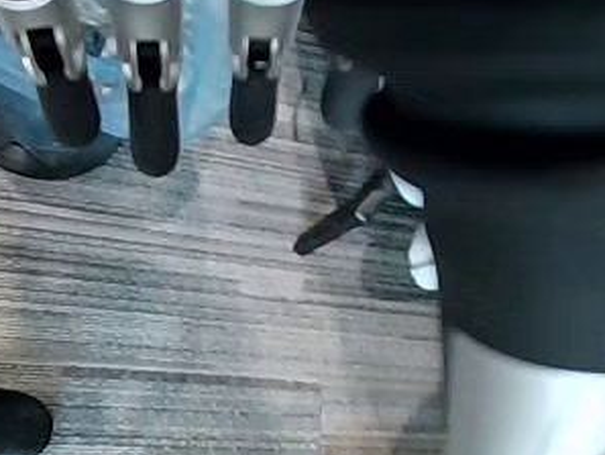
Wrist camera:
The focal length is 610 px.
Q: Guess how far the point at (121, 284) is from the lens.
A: The distance from the camera to the point at (121, 284) is 57.6 cm.
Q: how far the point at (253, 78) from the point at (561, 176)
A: A string stretched from the point at (253, 78) to the point at (561, 176) would measure 11.8 cm.
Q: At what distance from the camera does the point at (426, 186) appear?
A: The point at (426, 186) sits 7.2 cm from the camera.
